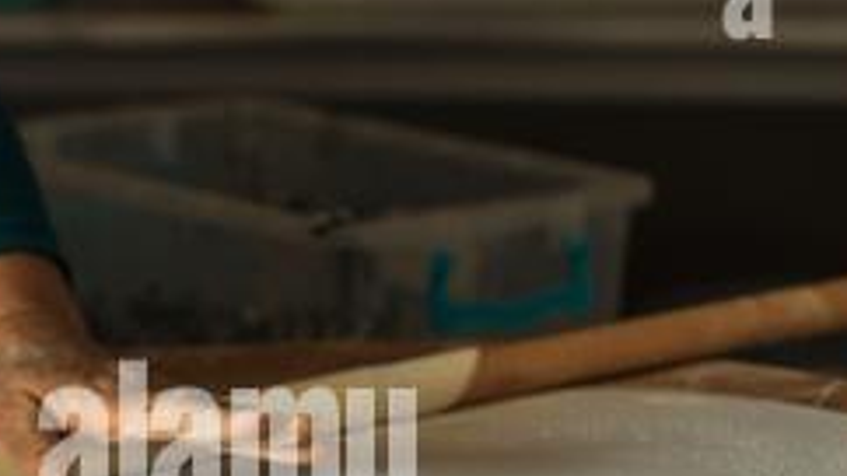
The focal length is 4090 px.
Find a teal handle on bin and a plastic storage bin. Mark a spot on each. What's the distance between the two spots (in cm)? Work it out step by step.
Teal handle on bin: at (516, 309), depth: about 270.9 cm
Plastic storage bin: at (323, 229), depth: about 266.9 cm
Difference across the image: about 13.8 cm
Depth difference = 270.9 - 266.9 = 4.0 cm
Distance = sqrt(difference across the image^2 + depth difference^2) = sqrt(13.8^2 + 4.0^2) = 14.4 cm
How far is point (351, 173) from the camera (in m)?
2.993
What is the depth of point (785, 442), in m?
1.892
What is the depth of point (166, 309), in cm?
276.2
